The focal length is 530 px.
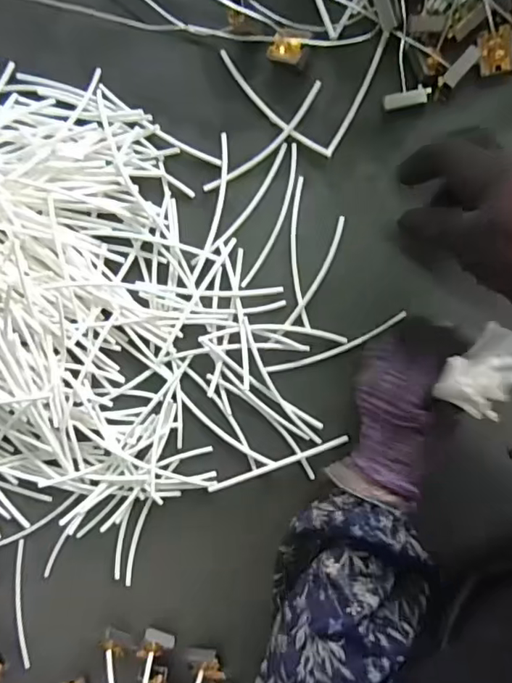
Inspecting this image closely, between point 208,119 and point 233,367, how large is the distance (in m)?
0.21

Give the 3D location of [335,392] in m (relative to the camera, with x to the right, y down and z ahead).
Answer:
(0.068, 0.044, 0.457)

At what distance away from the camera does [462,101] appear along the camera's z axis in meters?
0.42

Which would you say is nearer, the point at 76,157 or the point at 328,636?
the point at 328,636

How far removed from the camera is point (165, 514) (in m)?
0.49

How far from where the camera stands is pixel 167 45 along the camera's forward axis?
1.492ft

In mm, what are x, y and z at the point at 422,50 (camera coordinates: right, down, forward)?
(128, -224, 410)

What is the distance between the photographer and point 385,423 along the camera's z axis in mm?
391

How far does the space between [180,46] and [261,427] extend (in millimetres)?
334

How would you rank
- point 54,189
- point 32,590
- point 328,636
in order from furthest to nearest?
1. point 32,590
2. point 54,189
3. point 328,636

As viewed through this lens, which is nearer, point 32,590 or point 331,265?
point 331,265

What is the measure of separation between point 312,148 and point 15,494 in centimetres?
41.0

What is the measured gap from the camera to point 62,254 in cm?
44.4

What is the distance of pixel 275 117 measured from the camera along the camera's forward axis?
1.459 feet

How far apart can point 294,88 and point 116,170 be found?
0.16 meters

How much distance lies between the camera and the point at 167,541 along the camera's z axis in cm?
49.3

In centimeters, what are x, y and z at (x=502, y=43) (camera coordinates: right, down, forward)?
(18.5, -22.4, 40.1)

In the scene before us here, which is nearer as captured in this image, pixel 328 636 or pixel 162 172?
pixel 328 636

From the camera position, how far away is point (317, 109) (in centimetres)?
44.2

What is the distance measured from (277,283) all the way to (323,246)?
0.05 m

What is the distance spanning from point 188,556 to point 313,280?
0.916ft

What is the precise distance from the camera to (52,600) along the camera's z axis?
501 millimetres

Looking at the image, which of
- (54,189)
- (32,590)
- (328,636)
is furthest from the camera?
(32,590)
